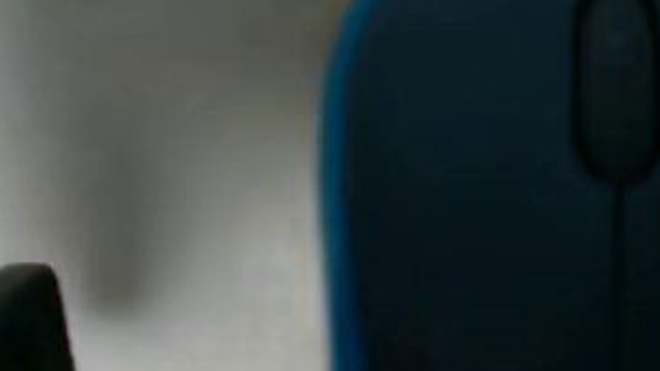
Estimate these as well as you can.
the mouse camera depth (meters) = 0.11
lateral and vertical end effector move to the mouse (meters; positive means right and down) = (0.01, -0.03)
